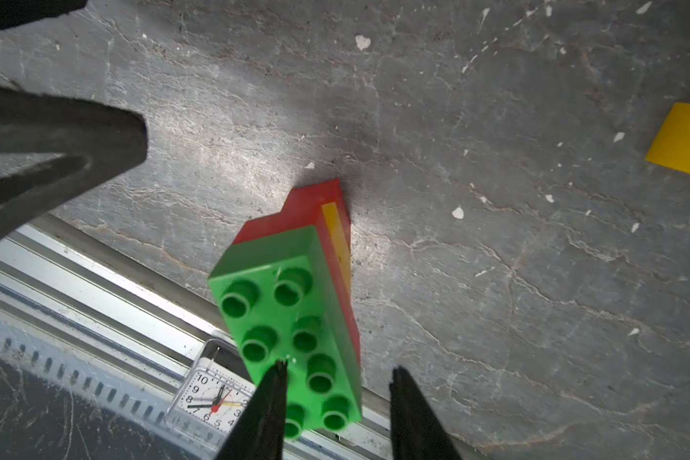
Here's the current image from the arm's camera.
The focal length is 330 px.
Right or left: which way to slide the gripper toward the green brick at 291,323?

From what I can see, left.

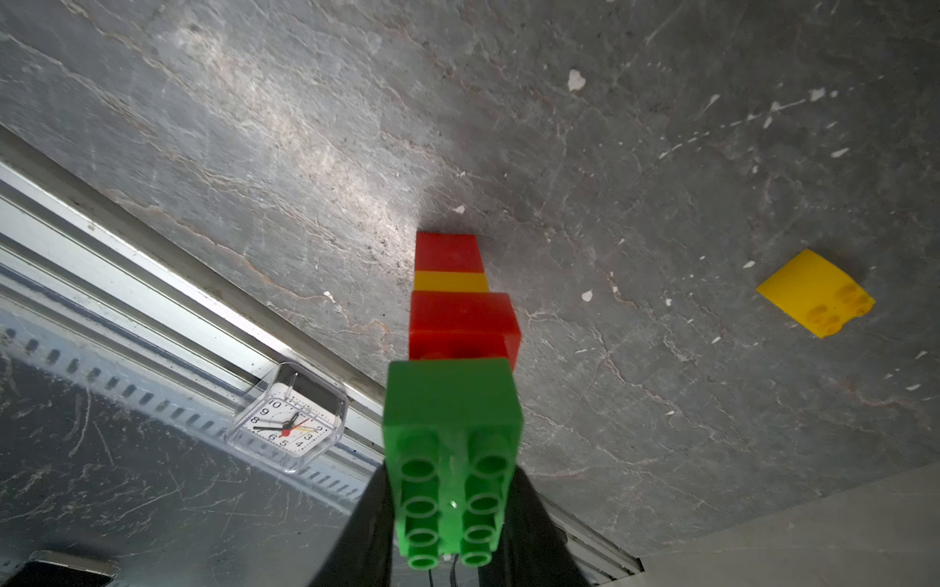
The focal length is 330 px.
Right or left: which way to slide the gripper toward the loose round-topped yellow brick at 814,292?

From what I can see, right.

